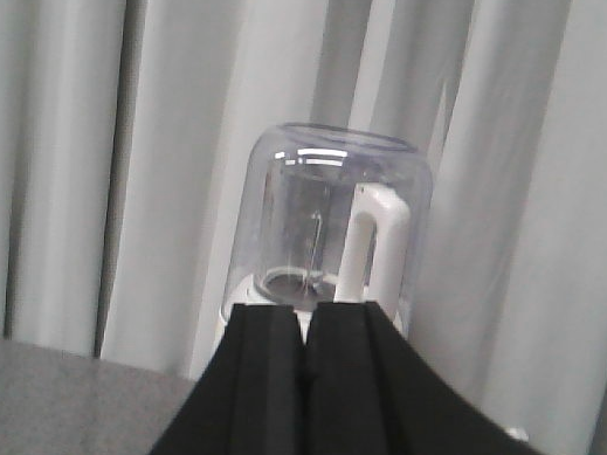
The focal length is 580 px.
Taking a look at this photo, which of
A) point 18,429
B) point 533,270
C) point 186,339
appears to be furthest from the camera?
point 186,339

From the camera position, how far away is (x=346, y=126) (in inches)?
27.50

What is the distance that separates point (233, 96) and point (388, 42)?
0.201m

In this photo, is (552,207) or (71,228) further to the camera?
(71,228)

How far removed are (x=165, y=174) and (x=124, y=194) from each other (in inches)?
2.73

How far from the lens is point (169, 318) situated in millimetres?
769

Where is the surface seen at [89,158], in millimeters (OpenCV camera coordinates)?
(-267, -87, 726)

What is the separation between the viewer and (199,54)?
697 mm

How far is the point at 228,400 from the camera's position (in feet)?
0.277

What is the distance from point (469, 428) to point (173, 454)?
37 mm

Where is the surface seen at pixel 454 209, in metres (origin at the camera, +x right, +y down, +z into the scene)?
(0.177, -0.021, 0.685)

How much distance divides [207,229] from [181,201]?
0.160ft

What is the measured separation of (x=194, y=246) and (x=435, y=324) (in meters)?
0.317

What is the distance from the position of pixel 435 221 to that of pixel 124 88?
41.8cm

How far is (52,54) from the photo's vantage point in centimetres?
72.9

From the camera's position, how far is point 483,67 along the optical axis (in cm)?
64.3

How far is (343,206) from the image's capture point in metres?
0.571

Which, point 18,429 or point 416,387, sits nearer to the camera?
point 416,387

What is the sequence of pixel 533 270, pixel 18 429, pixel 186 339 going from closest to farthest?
1. pixel 18 429
2. pixel 533 270
3. pixel 186 339

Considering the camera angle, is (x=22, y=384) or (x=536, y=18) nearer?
(x=536, y=18)

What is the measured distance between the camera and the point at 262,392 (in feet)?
0.282

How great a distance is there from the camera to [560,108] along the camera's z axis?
66.9cm

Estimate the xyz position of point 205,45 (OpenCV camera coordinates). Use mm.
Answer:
(-120, -222, 697)
